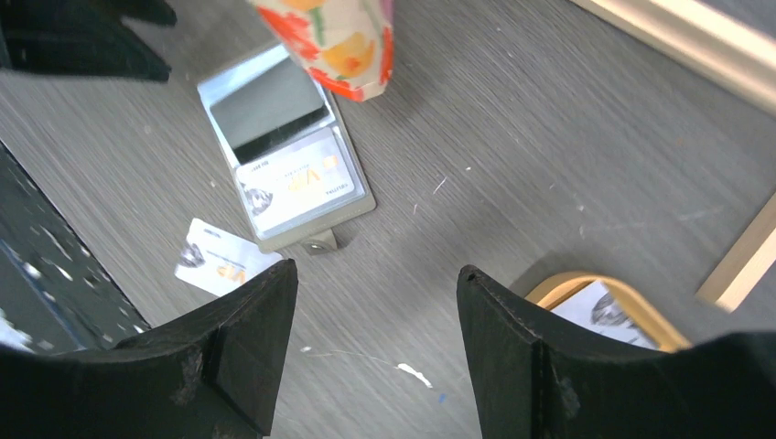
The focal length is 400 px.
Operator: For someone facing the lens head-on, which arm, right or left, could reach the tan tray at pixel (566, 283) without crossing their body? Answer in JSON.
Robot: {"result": "left"}
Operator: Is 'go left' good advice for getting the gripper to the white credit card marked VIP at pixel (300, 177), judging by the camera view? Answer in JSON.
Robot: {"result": "yes"}
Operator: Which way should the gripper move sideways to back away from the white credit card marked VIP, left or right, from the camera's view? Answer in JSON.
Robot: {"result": "right"}
